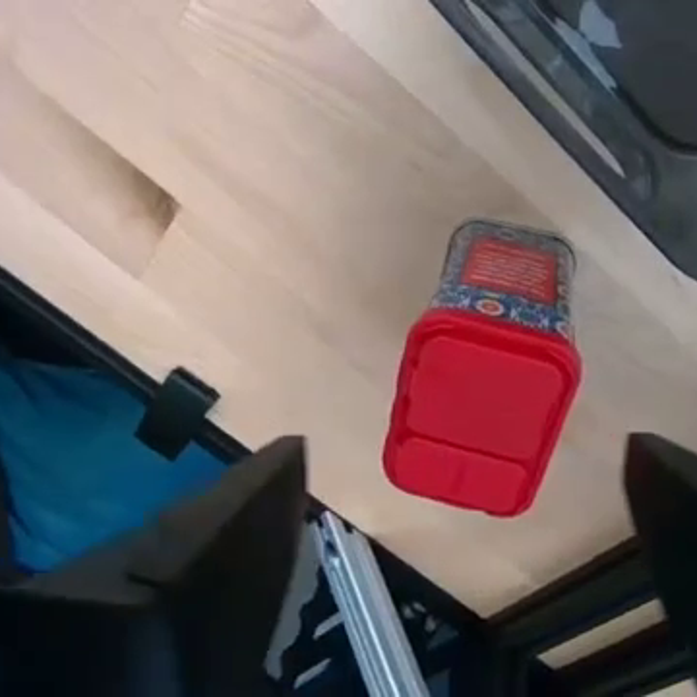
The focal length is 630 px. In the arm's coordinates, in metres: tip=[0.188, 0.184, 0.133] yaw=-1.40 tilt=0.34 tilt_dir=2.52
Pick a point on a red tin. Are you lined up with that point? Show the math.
Red tin: pixel (479, 393)
Going straight down, the gripper lands at: (535, 193)
Offset right in the image ≈ -0.006 m
Offset up in the image ≈ -0.028 m
Image right, in the arm's axes = (cos(yaw), sin(yaw)) = (cos(-1.40), sin(-1.40)) = (0.170, -0.985)
Image up, in the arm's axes = (-sin(yaw), cos(yaw)) = (0.985, 0.170)
Move = offset right * image right + offset up * image up = -0.006 * (0.170, -0.985) + (-0.028) * (0.985, 0.170) = (-0.029, 0.001) m
Goal = tip + move = (0.188, 0.184) + (-0.029, 0.001) = (0.159, 0.185) m
Length of the move = sqrt((-0.029)^2 + 0.001^2) = 0.029 m
Lined up (within 0.02 m)? 0.029 >= 0.02, so no
